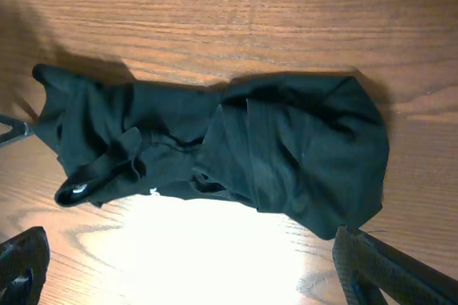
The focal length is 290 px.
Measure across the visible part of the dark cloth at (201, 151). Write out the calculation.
Actual size ≈ 38.9 cm
Opposite edges: (50, 146), (386, 159)
Size in the image = sqrt((386 - 50)^2 + (159 - 146)^2) = 336 px
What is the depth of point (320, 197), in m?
0.280
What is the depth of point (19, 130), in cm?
32.5
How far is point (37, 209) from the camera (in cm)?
45.4
